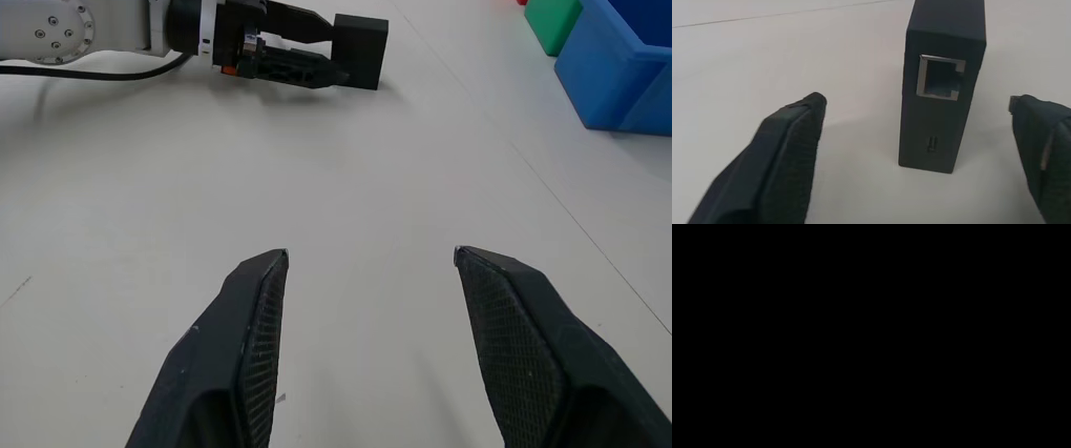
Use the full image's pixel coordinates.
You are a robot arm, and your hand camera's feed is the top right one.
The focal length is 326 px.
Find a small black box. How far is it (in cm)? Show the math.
Location: (945, 43)
Endpoints: (903, 60), (979, 71)
Size in pixels = sqrt((979 - 903)^2 + (71 - 60)^2) = 77 px
Physical size ≈ 2.1 cm
Distance from the camera = focal length * physical size / size in pixels = 326 * 2.1 / 77 = 8.9 cm
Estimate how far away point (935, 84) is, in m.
0.09
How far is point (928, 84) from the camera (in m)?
0.09
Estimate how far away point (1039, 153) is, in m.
0.08
